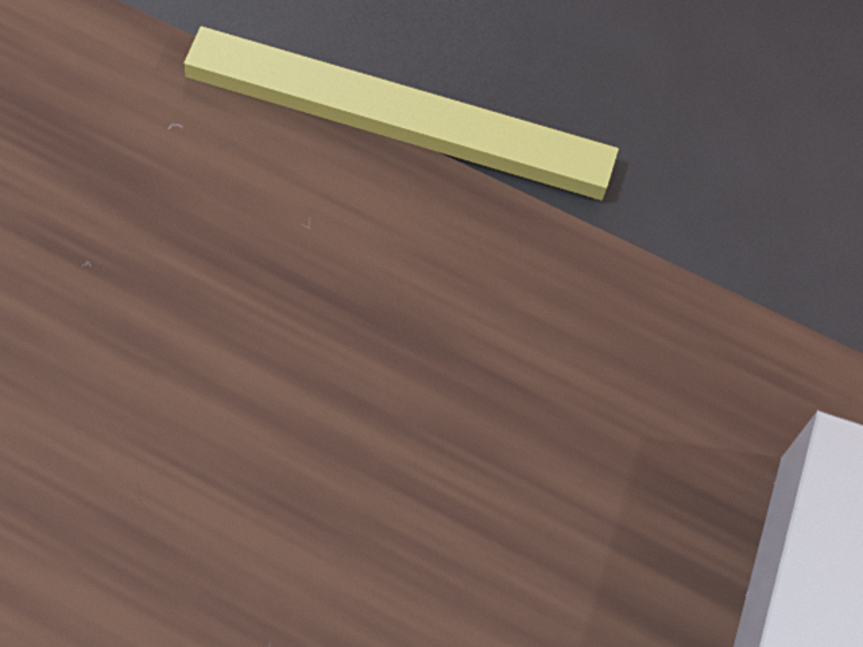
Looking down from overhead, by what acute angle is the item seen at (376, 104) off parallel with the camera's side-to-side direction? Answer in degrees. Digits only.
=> 17
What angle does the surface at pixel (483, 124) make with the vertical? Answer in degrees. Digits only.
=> 90
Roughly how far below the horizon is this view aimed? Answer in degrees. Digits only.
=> 64
